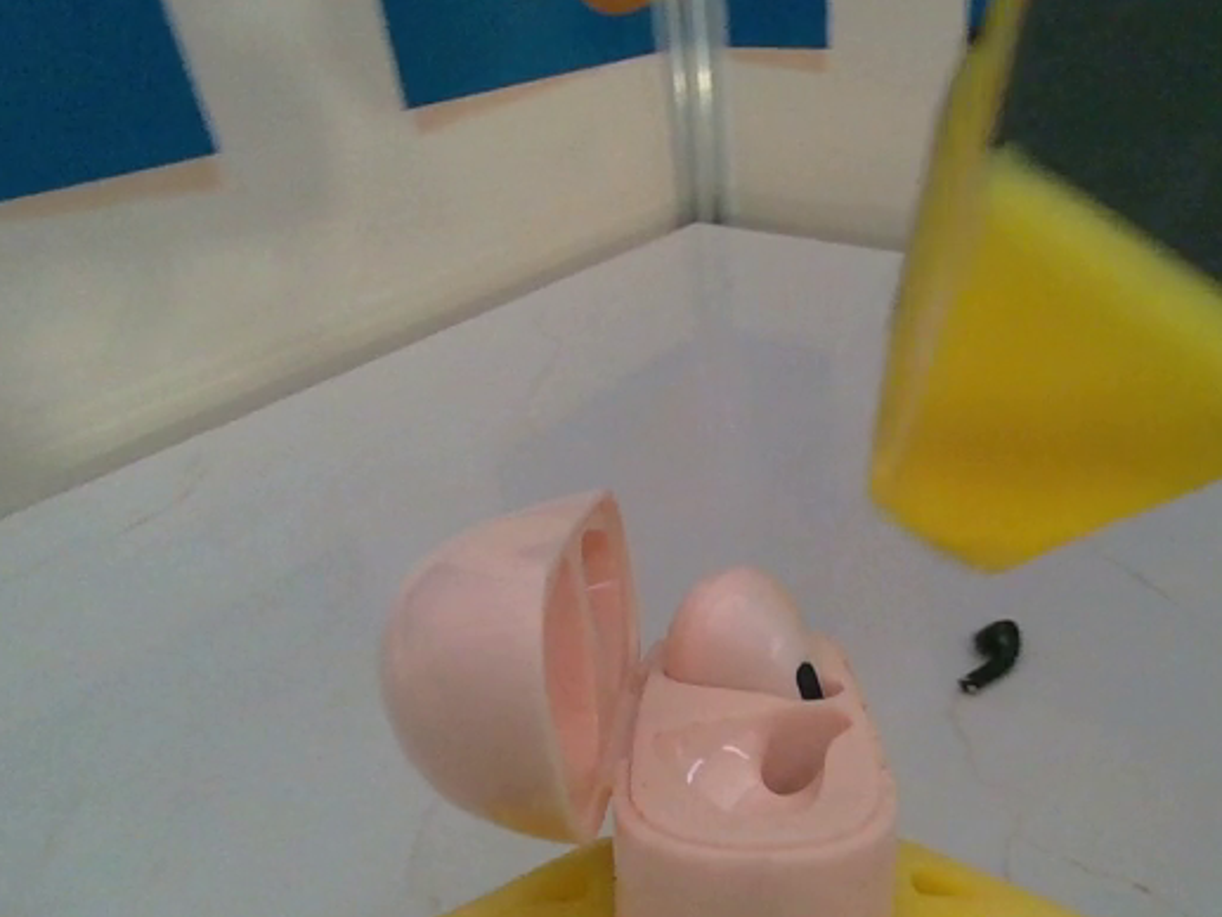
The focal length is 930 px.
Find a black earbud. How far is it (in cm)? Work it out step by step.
Position in the image: (996, 653)
Opposite edges: (982, 691), (1003, 619)
Size in the image = sqrt((1003 - 982)^2 + (691 - 619)^2) = 75 px
Actual size ≈ 2.6 cm
Distance = focal length * actual size / size in the image = 930 * 2.6 / 75 = 32.2 cm
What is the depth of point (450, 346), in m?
0.588
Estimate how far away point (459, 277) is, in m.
0.652
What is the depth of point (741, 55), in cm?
74.8
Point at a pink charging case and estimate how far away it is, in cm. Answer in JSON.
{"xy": [752, 863], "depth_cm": 5.8}
